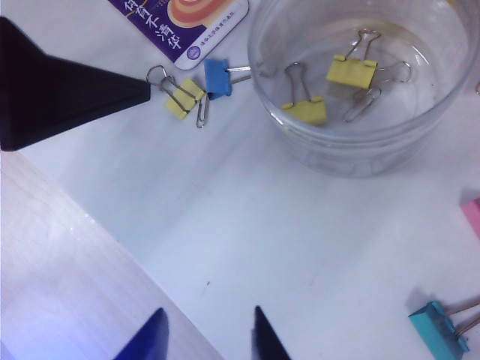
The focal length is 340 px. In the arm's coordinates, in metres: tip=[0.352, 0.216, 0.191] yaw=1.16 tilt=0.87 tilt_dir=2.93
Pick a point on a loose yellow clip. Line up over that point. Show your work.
Loose yellow clip: at (184, 98)
Where the gripper would land: (274, 298)
Gap right in the picture ~ -0.061 m
Gap up in the picture ~ 0.130 m
Picture right, in the arm's axes = (cos(yaw), sin(yaw)) = (cos(1.16), sin(1.16)) = (0.399, 0.917)
Picture up, in the arm's axes = (-sin(yaw), cos(yaw)) = (-0.917, 0.399)
Move = gap right * picture right + gap up * picture up = -0.061 * (0.399, 0.917) + 0.130 * (-0.917, 0.399) = (-0.144, -0.004) m
New position = tip + move = (0.352, 0.216) + (-0.144, -0.004) = (0.208, 0.212) m
Length of the move = sqrt((-0.144)**2 + (-0.004)**2) = 0.144 m
Lined up already (within 0.02 m)? 0.144 >= 0.02, so no
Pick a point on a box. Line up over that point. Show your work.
Box: at (367, 83)
Where the gripper would land: (274, 298)
Gap right in the picture ~ 0.059 m
Gap up in the picture ~ 0.118 m
Picture right, in the arm's axes = (cos(yaw), sin(yaw)) = (cos(1.16), sin(1.16)) = (0.399, 0.917)
Picture up, in the arm's axes = (-sin(yaw), cos(yaw)) = (-0.917, 0.399)
Move = gap right * picture right + gap up * picture up = 0.059 * (0.399, 0.917) + 0.118 * (-0.917, 0.399) = (-0.085, 0.101) m
New position = tip + move = (0.352, 0.216) + (-0.085, 0.101) = (0.267, 0.317) m
Length of the move = sqrt((-0.085)**2 + 0.101**2) = 0.132 m
Lined up already (within 0.02 m)? 0.132 >= 0.02, so no
